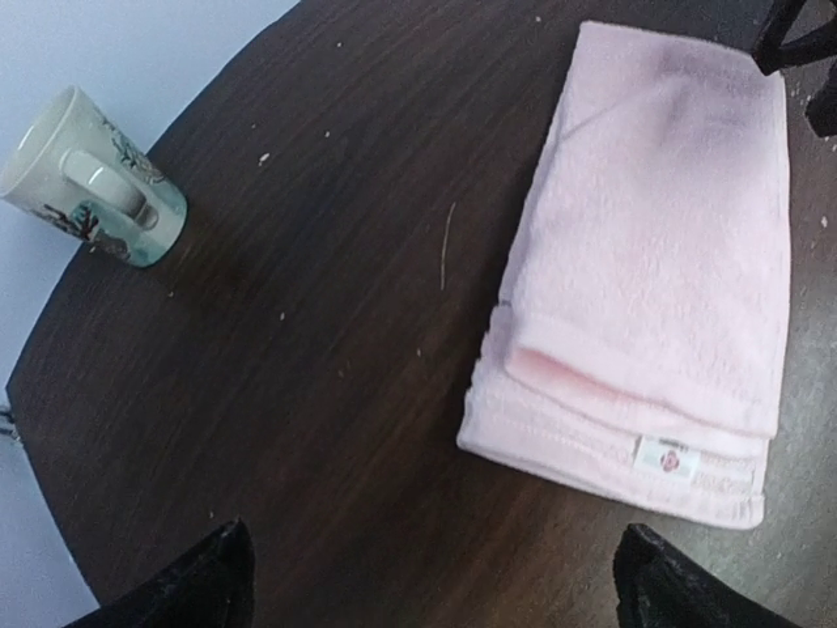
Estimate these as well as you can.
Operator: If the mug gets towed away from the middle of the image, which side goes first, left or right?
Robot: Left
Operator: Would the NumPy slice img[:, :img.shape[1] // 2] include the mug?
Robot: Yes
